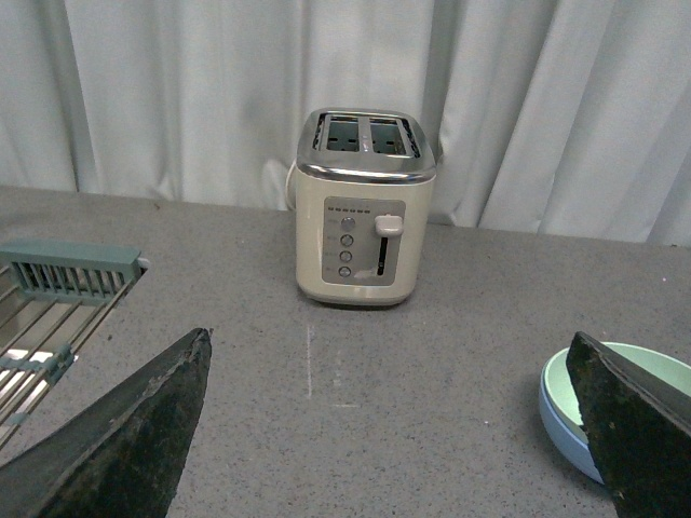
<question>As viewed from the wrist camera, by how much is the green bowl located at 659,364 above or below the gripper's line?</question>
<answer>211 mm down</answer>
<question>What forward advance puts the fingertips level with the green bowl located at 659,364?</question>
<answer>about 218 mm</answer>
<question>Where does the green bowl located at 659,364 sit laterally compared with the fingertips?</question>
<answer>282 mm right</answer>
